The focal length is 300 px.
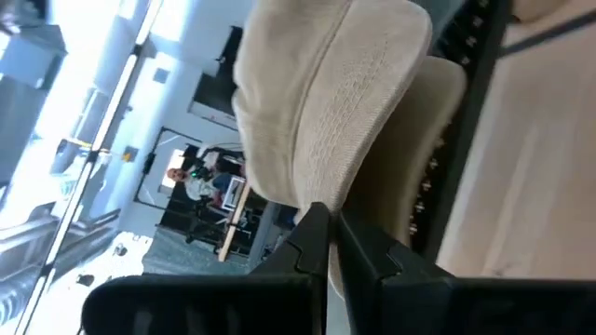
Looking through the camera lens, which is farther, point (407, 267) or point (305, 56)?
point (305, 56)

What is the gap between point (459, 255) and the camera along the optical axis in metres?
0.355

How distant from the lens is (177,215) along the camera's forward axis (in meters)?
3.911

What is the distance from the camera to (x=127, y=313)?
0.035 m

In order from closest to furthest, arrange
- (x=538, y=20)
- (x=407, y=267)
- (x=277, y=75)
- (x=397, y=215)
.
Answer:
(x=407, y=267) < (x=397, y=215) < (x=277, y=75) < (x=538, y=20)

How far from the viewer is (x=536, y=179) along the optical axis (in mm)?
300

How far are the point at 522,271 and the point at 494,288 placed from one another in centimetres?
31.9

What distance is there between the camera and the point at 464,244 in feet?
1.159

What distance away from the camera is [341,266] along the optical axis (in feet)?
0.287

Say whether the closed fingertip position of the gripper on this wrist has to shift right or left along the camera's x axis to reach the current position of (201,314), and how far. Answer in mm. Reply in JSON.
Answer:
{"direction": "left", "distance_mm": 22}

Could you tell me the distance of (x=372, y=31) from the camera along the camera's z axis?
0.402 ft

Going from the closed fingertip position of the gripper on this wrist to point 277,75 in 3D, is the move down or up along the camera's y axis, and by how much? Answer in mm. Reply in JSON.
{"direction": "up", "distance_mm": 68}

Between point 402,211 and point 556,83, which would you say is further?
point 556,83

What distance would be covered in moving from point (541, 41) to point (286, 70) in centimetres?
37.0

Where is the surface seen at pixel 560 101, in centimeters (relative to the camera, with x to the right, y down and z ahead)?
(26.6, -7.1, 30.6)

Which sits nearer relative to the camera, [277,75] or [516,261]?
[277,75]

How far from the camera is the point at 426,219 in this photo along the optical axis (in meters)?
0.193

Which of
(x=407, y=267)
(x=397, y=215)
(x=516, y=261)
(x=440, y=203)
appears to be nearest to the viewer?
(x=407, y=267)

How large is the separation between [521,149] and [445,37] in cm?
18.8

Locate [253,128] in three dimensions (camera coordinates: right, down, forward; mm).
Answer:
(-26, -23, 166)

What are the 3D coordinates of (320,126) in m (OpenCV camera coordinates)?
(0.008, -0.019, 0.127)

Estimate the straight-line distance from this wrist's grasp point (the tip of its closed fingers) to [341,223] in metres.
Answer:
0.019

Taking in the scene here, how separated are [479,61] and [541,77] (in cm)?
19.9

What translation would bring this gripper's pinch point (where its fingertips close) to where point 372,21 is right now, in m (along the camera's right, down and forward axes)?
(0.020, -0.081, 0.015)

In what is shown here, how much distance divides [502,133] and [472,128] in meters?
0.202

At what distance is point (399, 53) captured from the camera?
10.7cm

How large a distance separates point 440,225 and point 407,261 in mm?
142
